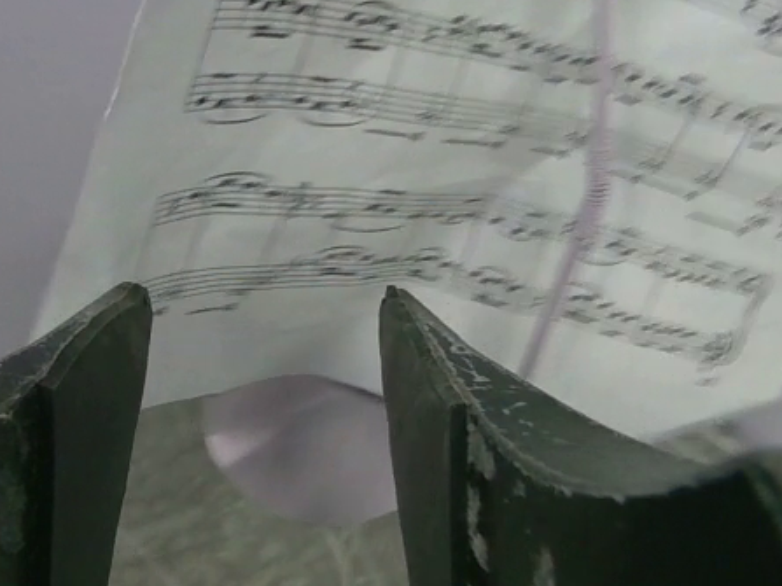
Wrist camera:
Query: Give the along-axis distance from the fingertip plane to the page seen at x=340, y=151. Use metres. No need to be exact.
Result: 0.04
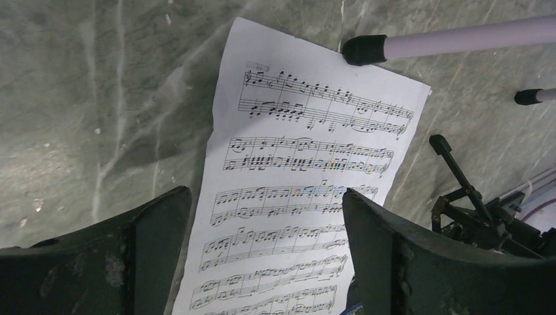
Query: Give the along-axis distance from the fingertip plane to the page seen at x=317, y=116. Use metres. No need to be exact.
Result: 0.08
